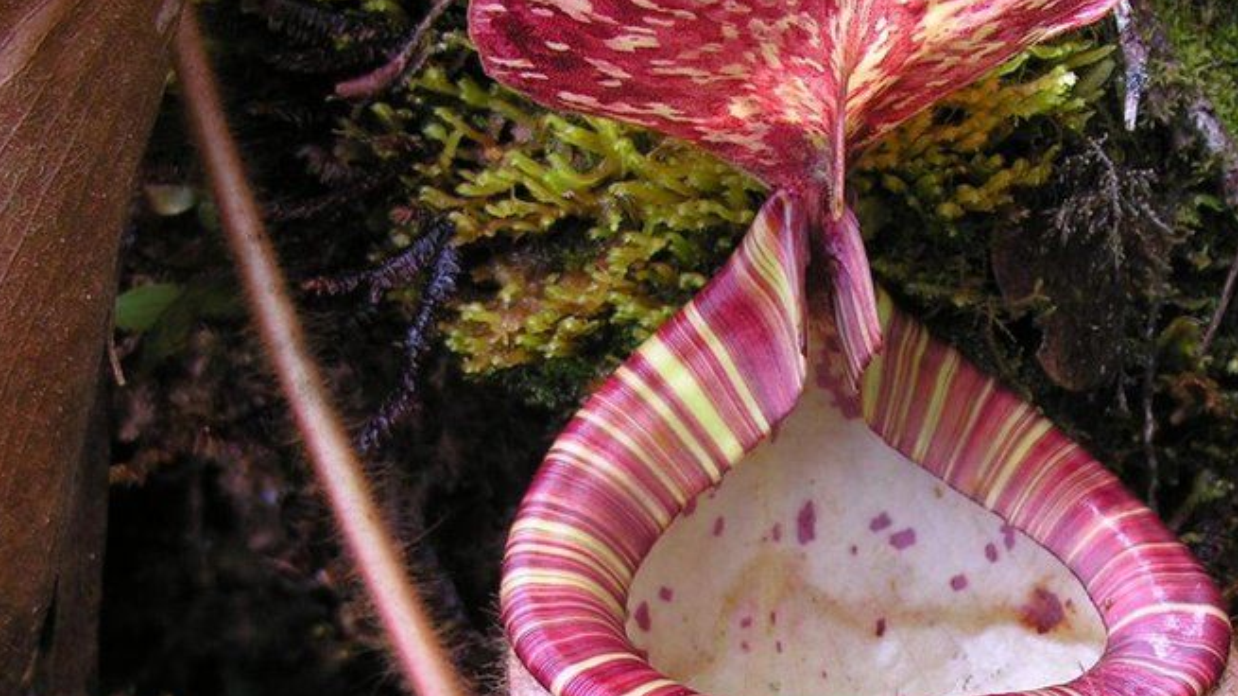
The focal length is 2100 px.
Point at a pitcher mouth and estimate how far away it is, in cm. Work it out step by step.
Pixel: (932, 432)
Edges: (535, 488), (1227, 636)
Apparent span = √((1227 - 535)² + (636 - 488)²) = 708 px
Physical span ≈ 9.5 cm
Depth = focal length × physical span / apparent span = 2100 × 9.5 / 708 = 28.2 cm
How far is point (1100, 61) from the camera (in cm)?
31.1
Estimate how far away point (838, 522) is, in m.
0.307
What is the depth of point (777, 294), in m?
0.281
